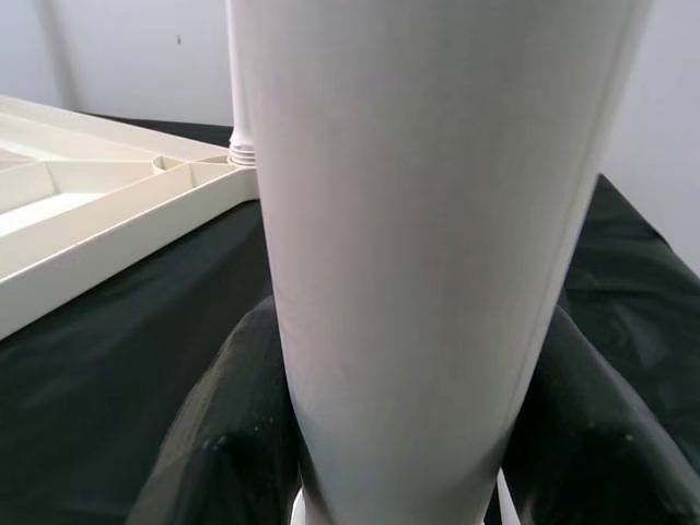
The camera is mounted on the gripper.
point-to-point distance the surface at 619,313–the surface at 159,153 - 44cm.
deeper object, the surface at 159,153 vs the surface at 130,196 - The surface at 159,153.
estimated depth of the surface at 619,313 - 30cm.
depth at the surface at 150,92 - 71cm.
